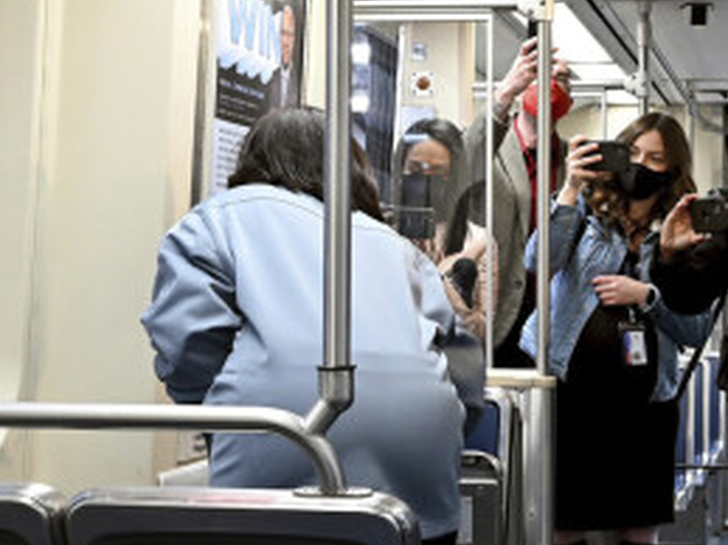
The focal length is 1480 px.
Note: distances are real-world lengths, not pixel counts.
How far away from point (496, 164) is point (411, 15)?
0.50m

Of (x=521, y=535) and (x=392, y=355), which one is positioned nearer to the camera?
(x=392, y=355)

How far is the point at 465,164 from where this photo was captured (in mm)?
4610

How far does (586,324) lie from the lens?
442 centimetres

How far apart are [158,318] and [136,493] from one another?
833mm

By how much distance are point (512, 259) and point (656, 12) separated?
437cm

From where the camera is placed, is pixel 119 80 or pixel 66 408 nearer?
pixel 66 408

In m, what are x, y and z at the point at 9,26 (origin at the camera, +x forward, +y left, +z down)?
(3.92, 0.88, -0.61)

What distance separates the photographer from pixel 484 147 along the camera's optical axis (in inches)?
177

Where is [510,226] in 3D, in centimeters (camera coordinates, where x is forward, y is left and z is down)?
(442, -44, -14)

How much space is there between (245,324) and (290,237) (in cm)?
16

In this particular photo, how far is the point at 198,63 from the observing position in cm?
424

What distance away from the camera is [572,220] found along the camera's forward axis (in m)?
4.39

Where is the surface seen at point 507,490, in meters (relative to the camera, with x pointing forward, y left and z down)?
(3.62, -0.35, 0.54)

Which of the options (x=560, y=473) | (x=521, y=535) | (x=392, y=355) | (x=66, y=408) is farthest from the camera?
(x=560, y=473)

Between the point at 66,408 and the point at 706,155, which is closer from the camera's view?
the point at 66,408

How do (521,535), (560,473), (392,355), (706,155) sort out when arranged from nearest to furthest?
(392,355)
(521,535)
(560,473)
(706,155)

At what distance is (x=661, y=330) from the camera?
176 inches

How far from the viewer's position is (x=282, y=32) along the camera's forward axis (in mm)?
4834

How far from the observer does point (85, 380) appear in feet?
13.3

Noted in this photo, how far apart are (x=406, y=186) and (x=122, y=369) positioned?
115 centimetres

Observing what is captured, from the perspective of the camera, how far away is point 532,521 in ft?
12.1

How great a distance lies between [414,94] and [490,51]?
4.97ft
